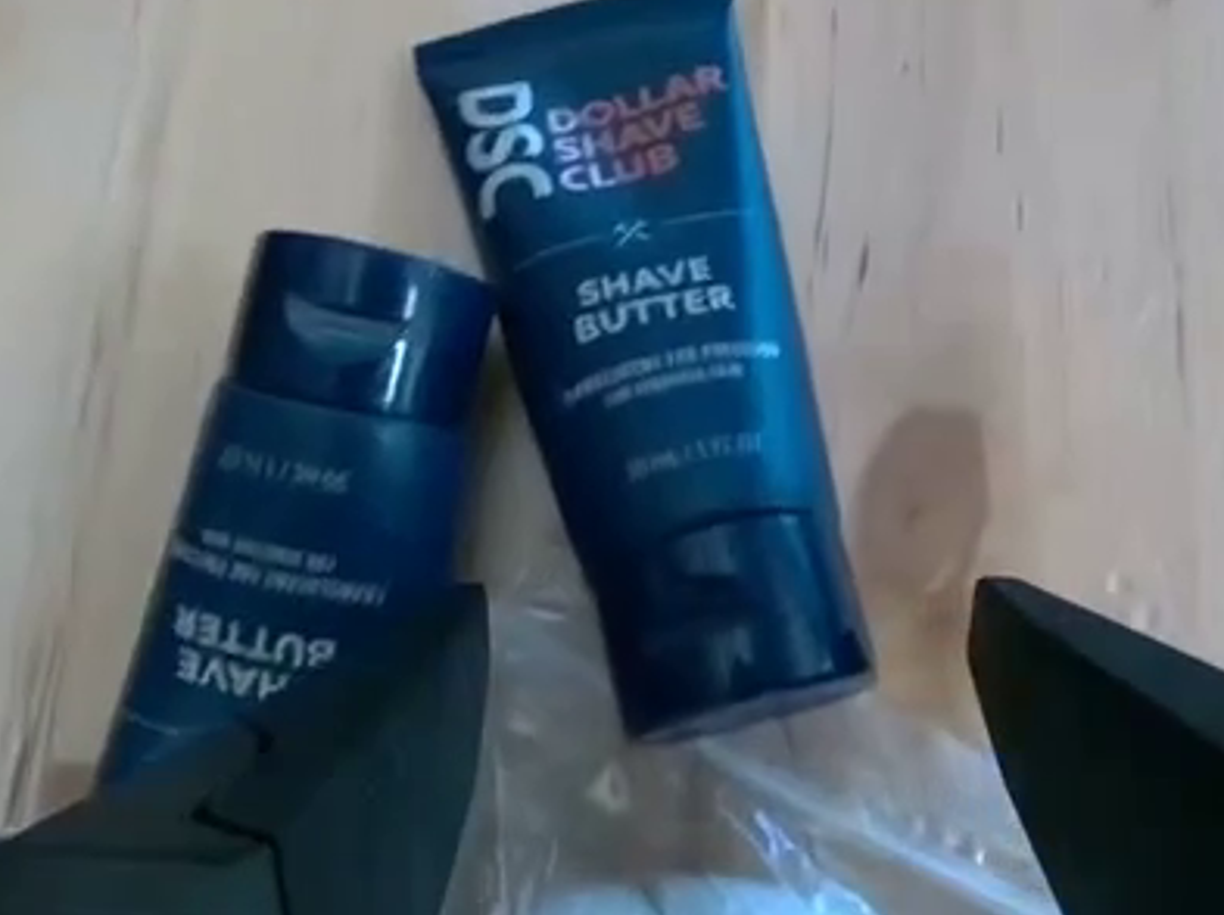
Suppose a coordinate system puts the dark blue tube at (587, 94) at a lower x than the cap at (359, 334). Toward which image side, right or left, does x increase?
left
On a crowded shelf, which would be harder to squeeze into a gap, the dark blue tube or the cap at (359, 334)?
the dark blue tube
If you could just squeeze the dark blue tube through an opening, would the cap at (359, 334) make it through that same opening?
yes
After a horizontal flip of the image, would the small dark blue bottle at (325, 499) sit on the right side of the dark blue tube?
yes
